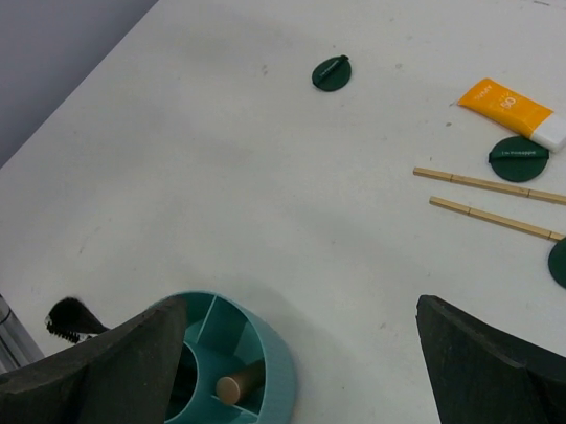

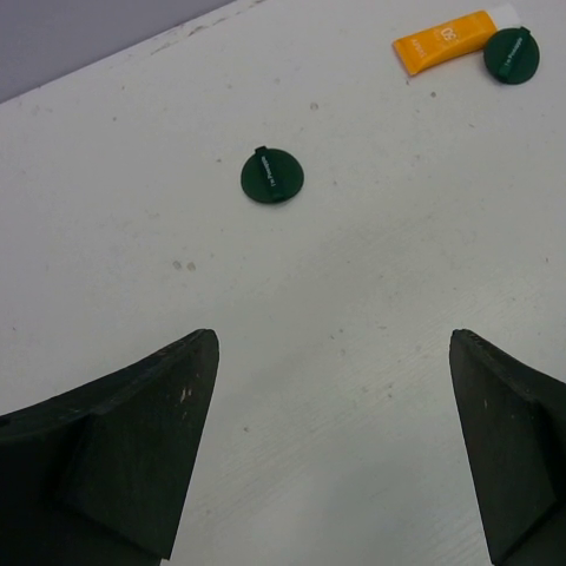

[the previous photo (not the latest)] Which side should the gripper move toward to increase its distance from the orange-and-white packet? left
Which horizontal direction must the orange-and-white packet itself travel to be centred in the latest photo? left
